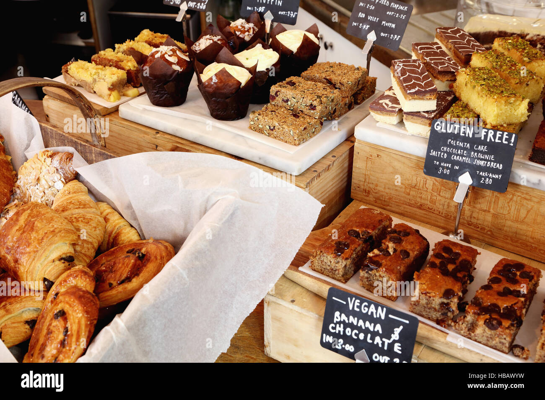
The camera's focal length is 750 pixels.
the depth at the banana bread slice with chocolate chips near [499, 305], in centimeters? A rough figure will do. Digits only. 71
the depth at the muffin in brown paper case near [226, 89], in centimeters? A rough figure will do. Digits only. 96
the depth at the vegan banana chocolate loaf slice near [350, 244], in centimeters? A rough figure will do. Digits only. 78
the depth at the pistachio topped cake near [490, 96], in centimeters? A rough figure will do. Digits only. 84
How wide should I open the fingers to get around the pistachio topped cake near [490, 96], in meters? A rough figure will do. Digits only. 0.05
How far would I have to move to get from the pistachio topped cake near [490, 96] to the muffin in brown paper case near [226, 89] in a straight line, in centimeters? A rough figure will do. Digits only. 33
